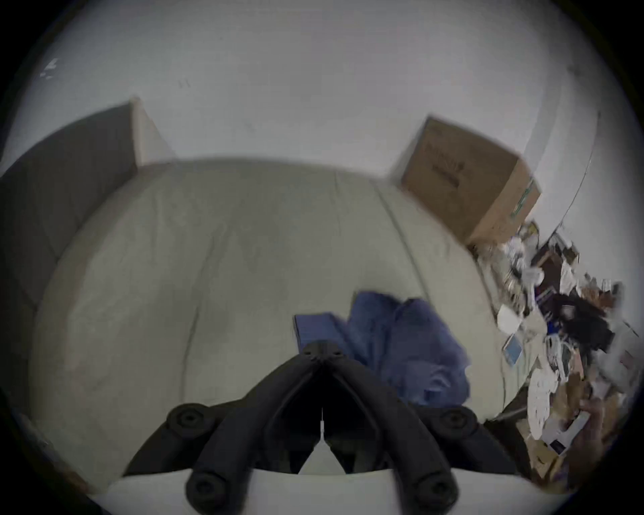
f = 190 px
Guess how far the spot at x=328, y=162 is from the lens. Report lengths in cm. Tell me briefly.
It's 90.6 centimeters away.
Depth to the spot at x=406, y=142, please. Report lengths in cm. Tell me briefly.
The depth is 88.8 centimeters.
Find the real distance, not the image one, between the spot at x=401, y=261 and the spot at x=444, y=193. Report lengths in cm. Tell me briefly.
Close to 59.1 centimeters.
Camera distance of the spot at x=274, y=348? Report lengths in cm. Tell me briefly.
Somewhere near 25.6 centimeters.
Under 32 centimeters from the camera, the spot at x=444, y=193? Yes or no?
no
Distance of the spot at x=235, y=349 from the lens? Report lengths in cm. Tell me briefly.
The spot at x=235, y=349 sits about 23.8 centimeters away.
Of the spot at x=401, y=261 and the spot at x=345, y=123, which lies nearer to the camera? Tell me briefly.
The spot at x=401, y=261 is nearer.
